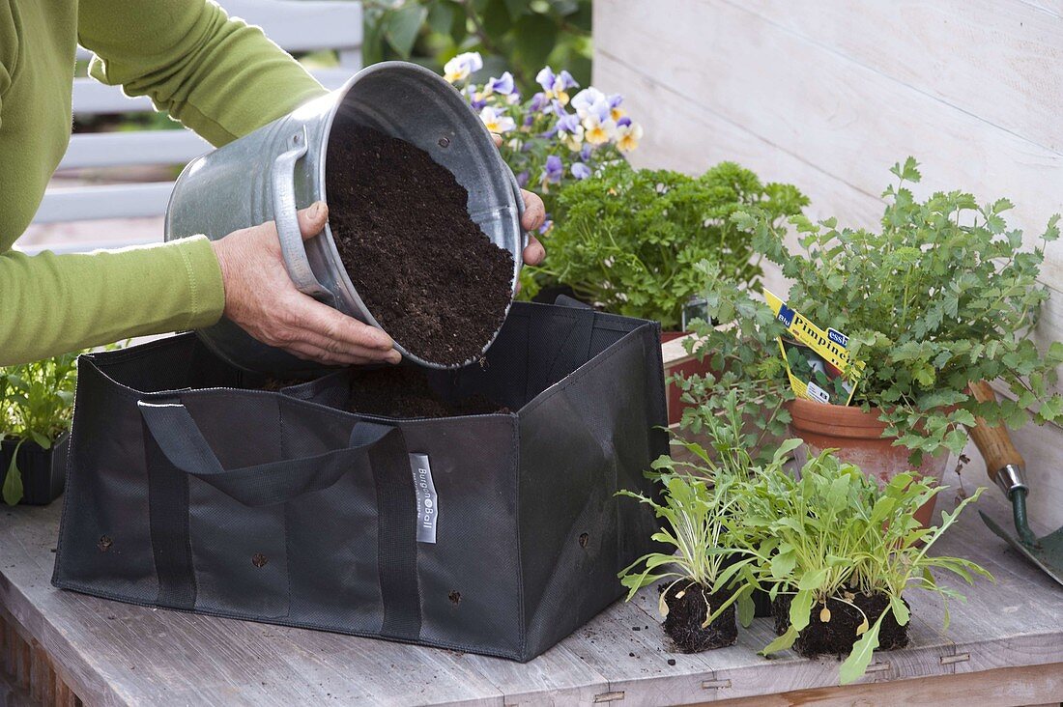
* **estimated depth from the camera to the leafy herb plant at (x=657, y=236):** 2.08 m.
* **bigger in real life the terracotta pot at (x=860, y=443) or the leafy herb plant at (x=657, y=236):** The leafy herb plant.
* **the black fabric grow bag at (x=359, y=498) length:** 0.51 m.
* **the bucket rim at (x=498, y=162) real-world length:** 0.29 m.
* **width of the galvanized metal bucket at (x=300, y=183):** 0.27 m.
